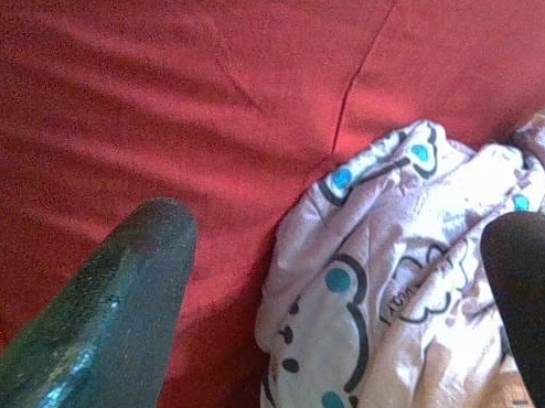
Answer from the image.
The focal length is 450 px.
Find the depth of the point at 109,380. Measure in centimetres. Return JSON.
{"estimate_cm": 6.4}
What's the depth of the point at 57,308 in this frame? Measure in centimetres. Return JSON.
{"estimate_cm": 6.6}
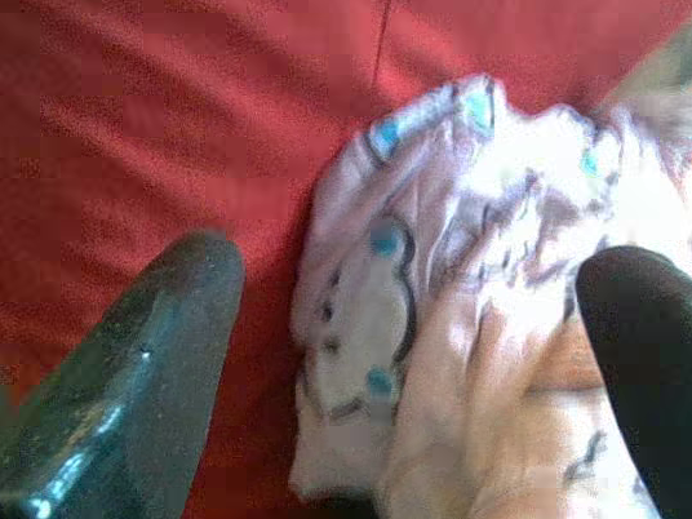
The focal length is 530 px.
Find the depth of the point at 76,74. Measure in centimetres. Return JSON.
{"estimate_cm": 27.4}
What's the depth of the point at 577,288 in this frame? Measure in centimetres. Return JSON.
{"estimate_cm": 10.2}
